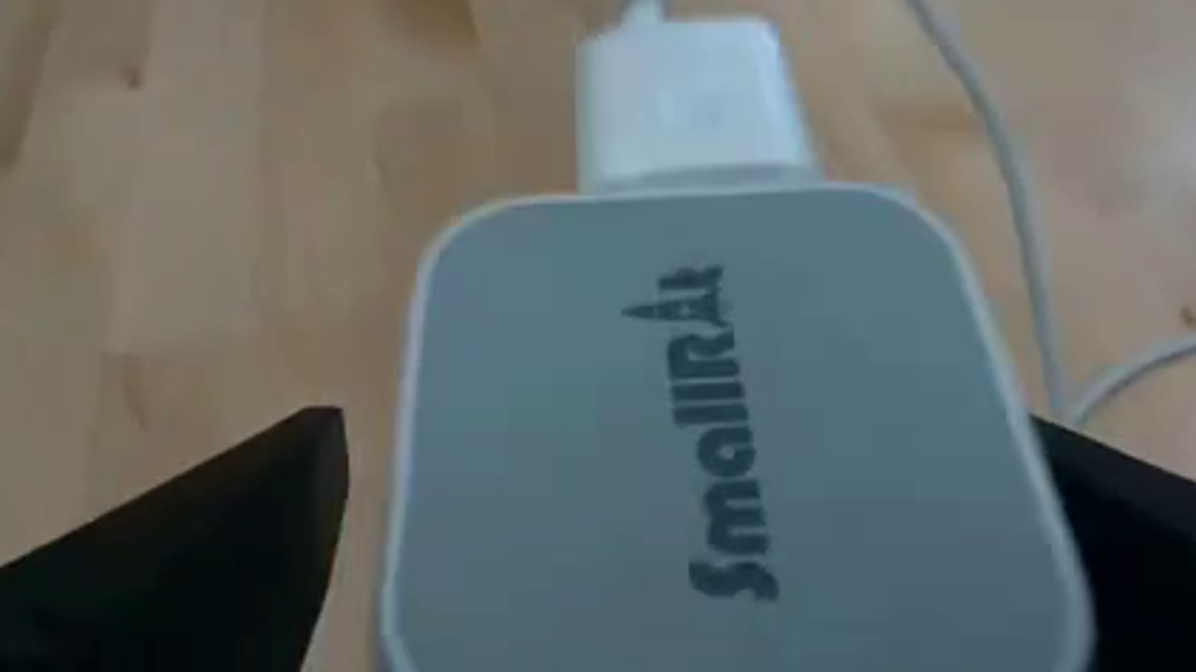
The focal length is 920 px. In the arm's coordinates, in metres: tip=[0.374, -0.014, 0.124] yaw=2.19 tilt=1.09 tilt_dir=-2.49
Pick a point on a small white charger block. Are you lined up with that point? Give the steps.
Small white charger block: at (732, 577)
Going straight down, the gripper lands at: (649, 443)
Error right in the picture ≈ 0.004 m
Error up in the picture ≈ -0.029 m
Picture right, in the arm's axes = (cos(yaw), sin(yaw)) = (cos(2.19), sin(2.19)) = (-0.580, 0.814)
Picture up, in the arm's axes = (-sin(yaw), cos(yaw)) = (-0.814, -0.580)
Move = error right * picture right + error up * picture up = 0.004 * (-0.580, 0.814) + (-0.029) * (-0.814, -0.580) = (0.021, 0.020) m
Target = tip + move = (0.374, -0.014) + (0.021, 0.020) = (0.395, 0.006) m
Length of the move = sqrt(0.021^2 + 0.020^2) = 0.029 m
Lined up (within 0.02 m)? 0.029 >= 0.02, so no
